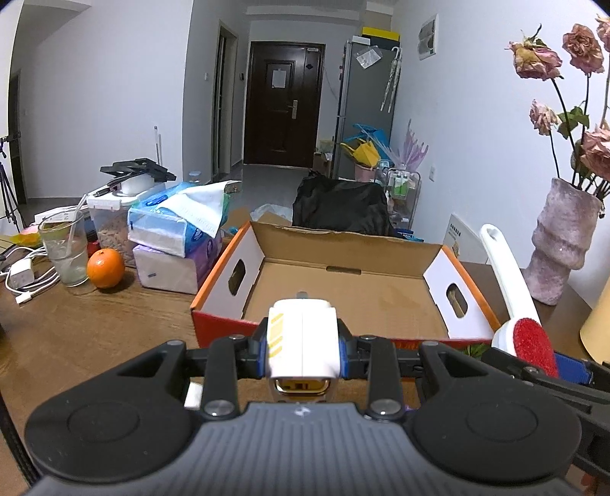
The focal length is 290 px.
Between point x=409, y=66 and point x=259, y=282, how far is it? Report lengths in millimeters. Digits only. 2617
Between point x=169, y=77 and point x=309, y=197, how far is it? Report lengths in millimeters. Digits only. 1936
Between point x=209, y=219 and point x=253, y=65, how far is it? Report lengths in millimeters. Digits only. 4626
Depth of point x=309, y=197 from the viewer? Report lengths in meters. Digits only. 1.456
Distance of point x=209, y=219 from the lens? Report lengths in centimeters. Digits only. 38.6
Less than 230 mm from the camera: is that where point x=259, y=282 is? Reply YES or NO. NO
